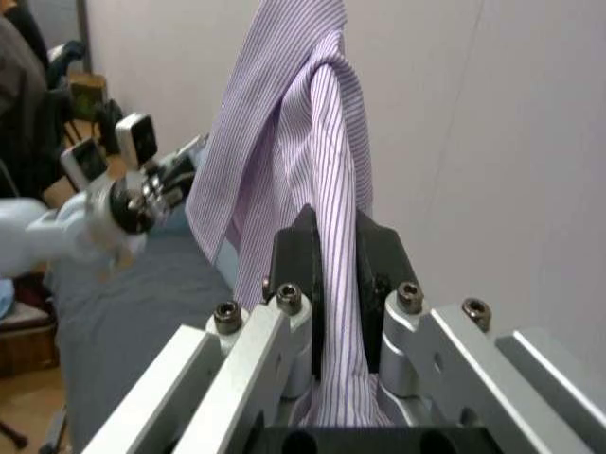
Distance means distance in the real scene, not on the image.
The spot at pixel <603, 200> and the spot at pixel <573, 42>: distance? 21 centimeters
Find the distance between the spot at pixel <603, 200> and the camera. 50 centimeters
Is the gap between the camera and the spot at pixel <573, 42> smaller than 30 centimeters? no
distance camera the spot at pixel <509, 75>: 59 centimeters
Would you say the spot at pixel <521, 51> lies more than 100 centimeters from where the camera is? no
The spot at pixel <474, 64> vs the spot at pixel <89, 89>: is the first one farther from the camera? no
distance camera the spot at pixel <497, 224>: 62 centimeters
